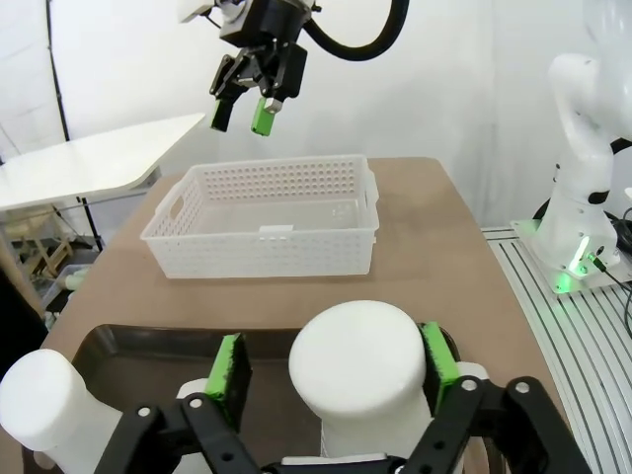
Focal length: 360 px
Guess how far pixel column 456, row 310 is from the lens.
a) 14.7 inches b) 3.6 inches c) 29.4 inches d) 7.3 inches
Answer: a
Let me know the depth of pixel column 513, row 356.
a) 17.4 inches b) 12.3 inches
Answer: b
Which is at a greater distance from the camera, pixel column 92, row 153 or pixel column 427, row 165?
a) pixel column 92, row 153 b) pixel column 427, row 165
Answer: a
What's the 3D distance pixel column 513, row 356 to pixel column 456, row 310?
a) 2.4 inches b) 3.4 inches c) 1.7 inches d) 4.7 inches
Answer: b
